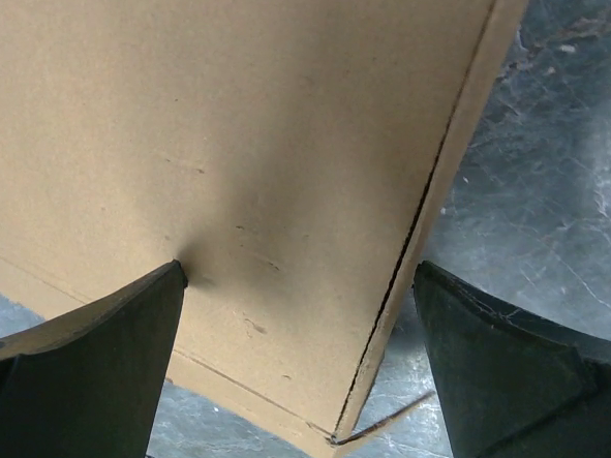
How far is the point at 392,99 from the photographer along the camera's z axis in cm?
11.9

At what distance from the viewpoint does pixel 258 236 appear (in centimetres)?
15.0

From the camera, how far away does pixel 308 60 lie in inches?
4.72

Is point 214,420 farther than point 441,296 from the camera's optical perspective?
Yes

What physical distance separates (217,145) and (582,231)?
5.21 inches

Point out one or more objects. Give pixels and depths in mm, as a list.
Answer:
- box (261, 132): 133 mm

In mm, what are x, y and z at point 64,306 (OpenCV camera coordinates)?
(-125, 40, 206)

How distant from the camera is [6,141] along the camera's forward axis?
169mm

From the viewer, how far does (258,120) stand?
0.432 feet

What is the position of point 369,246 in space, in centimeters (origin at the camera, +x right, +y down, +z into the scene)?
(2.2, 0.6, 14.1)

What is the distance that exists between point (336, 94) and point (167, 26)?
5.8cm

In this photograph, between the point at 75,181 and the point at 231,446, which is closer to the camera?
the point at 75,181

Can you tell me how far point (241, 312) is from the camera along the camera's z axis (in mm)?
170

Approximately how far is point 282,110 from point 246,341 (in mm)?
102

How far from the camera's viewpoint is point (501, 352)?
0.280ft

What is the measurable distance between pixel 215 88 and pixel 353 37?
47 millimetres

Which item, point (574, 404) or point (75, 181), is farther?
point (75, 181)

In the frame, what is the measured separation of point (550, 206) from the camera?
0.471ft
